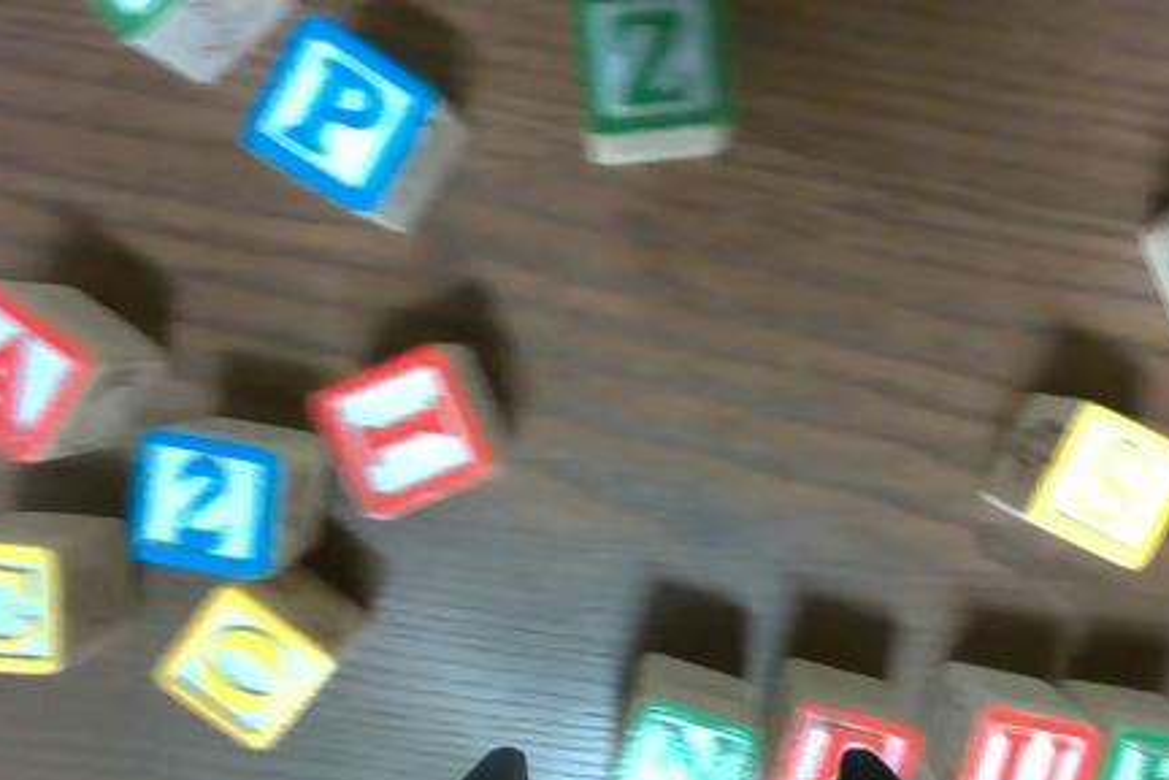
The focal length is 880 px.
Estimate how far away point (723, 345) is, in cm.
22.0
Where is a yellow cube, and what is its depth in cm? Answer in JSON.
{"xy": [1094, 478], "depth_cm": 19.8}
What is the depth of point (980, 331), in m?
0.221
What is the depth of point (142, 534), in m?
0.192
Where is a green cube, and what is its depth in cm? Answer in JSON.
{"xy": [656, 41], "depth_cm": 17.9}
